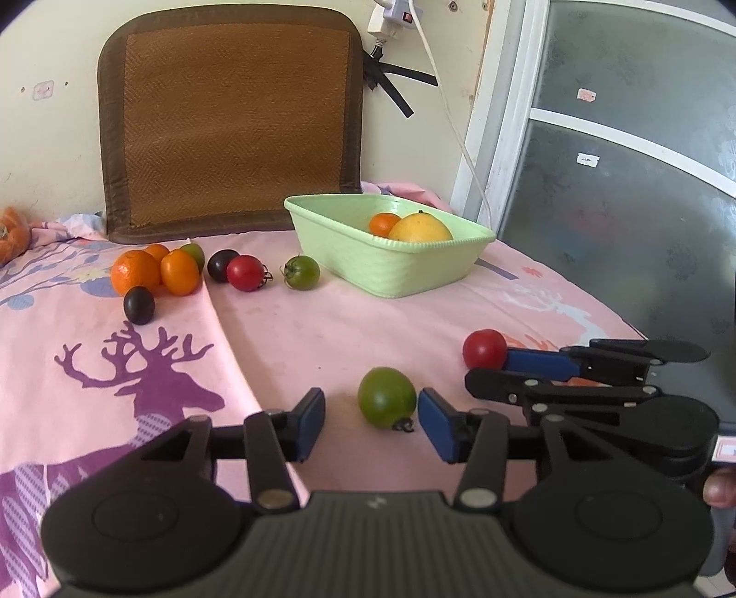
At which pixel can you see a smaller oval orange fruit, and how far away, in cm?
(180,272), 22.3 cm

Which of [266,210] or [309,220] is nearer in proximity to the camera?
[309,220]

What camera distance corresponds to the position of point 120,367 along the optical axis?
15.8cm

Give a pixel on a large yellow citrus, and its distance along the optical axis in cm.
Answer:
(420, 227), 30.0 cm

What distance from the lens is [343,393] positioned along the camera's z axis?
0.597ft

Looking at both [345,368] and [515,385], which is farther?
[345,368]

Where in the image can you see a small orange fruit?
(384, 223)

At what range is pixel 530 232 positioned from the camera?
0.585 m

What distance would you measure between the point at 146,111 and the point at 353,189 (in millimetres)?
354

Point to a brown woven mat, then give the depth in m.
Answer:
(230, 120), 0.383 m

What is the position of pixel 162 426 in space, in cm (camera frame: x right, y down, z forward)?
(-10.2, 5.3, 13.5)

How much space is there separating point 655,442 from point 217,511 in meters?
0.137

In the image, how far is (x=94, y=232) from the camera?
320 millimetres

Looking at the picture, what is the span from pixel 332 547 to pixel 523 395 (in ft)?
0.470

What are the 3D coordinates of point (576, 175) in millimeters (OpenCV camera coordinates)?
(339, -239, 474)

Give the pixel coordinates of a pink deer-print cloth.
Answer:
[285,331]

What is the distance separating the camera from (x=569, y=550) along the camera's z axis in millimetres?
40

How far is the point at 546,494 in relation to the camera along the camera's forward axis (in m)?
0.056

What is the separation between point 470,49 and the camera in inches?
20.44

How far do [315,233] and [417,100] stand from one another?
1.365 feet

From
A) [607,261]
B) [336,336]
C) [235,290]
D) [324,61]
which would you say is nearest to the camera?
[336,336]

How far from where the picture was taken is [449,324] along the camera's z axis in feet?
0.874

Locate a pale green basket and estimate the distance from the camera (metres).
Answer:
(391, 267), 0.259 metres
